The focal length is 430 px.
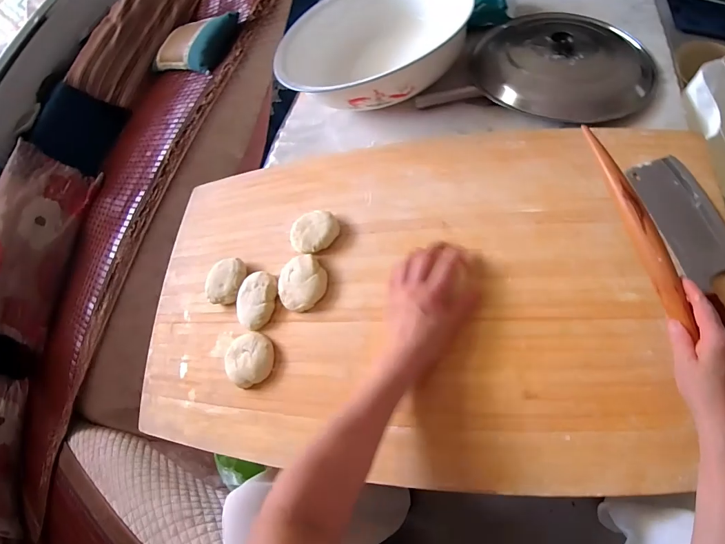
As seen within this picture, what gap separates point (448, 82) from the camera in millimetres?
655

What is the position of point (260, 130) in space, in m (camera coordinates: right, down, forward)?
(-0.328, -0.434, 1.241)

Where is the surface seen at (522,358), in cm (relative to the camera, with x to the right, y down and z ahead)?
(17.7, 9.7, 44.2)

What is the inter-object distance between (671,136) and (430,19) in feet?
1.60

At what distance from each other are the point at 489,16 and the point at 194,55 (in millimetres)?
953

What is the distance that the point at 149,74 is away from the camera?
140.1 cm

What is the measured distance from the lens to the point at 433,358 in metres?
0.48

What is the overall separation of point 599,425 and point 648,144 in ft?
1.30

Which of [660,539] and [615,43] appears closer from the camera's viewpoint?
[660,539]

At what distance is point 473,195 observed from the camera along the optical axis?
0.56m

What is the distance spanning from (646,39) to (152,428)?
1129mm

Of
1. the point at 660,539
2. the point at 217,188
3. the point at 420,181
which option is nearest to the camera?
the point at 660,539

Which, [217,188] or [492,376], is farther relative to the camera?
[217,188]

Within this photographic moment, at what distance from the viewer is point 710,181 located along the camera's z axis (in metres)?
0.42

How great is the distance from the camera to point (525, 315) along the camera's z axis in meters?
0.46

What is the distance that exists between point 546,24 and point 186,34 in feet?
3.94

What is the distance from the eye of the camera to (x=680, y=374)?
11.66 inches

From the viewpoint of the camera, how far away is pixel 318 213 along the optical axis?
63.9 centimetres

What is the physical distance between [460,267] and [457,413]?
0.591 ft

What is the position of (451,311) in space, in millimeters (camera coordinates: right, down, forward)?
(105, 46, 489)

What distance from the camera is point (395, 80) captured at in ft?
2.10

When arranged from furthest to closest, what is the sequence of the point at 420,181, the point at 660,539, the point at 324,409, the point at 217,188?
the point at 217,188, the point at 420,181, the point at 324,409, the point at 660,539

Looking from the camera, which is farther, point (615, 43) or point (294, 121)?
point (294, 121)
